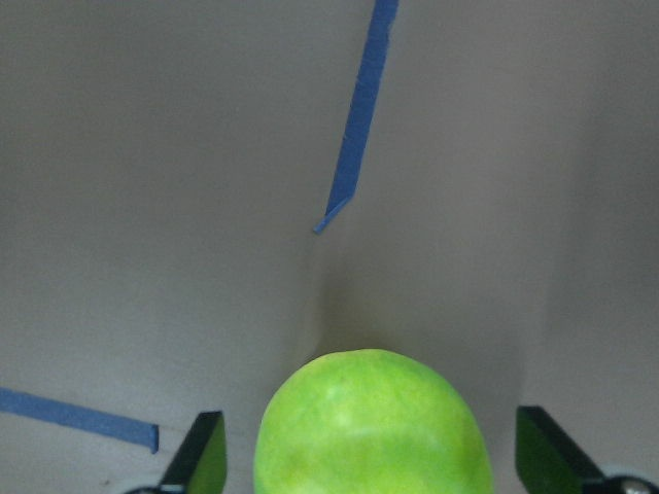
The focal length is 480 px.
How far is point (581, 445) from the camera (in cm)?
19.8
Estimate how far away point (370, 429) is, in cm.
14.5
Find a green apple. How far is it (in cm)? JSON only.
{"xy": [365, 421], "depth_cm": 14.6}
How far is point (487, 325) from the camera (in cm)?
19.8
